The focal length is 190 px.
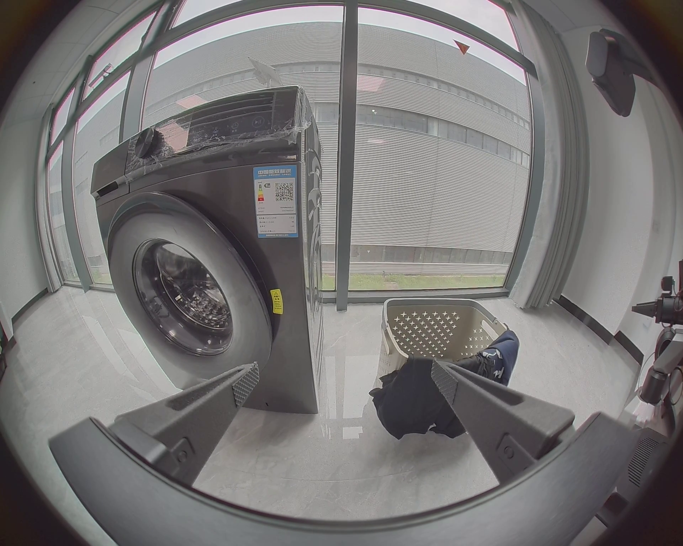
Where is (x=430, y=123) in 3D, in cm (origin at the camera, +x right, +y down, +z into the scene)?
(52.1, -85.9, 82.1)

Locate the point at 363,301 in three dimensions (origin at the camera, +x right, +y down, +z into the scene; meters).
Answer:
(0.149, 0.187, 1.179)

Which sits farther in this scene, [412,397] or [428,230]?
[428,230]

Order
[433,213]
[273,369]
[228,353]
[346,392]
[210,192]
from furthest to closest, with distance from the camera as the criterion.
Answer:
[433,213], [346,392], [273,369], [228,353], [210,192]

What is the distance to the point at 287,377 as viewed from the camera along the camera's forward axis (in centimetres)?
42.6

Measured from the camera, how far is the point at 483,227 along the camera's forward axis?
110.2 cm

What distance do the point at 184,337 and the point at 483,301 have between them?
5.628 ft

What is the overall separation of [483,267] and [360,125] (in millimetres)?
1328

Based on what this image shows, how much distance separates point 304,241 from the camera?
0.958ft

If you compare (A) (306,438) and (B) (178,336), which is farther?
(A) (306,438)

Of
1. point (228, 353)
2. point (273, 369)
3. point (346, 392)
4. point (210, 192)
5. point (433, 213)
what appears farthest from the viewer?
point (433, 213)

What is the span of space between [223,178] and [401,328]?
656 millimetres

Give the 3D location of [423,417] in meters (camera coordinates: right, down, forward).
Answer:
(0.215, 0.376, 0.380)

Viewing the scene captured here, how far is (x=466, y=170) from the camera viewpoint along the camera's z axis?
3.076ft

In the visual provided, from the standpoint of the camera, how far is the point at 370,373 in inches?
27.53

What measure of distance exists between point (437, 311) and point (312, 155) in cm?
60.5

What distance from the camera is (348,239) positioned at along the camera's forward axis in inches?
36.59

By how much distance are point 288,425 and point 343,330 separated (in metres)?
0.531

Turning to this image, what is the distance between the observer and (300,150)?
0.233m

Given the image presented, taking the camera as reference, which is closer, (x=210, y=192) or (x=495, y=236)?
(x=210, y=192)

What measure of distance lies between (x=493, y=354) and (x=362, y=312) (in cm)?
78.7

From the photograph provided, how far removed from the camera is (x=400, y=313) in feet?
1.970

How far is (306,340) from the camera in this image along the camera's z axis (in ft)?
1.220
